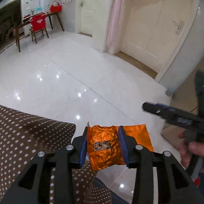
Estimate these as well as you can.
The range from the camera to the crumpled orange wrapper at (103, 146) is 0.101 m.
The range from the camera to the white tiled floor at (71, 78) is 1.173 m.
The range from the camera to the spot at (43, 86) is 1.067 m.
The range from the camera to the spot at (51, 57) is 1.424 m.
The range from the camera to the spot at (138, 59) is 1.601 m.
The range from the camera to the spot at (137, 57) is 1.577 m.
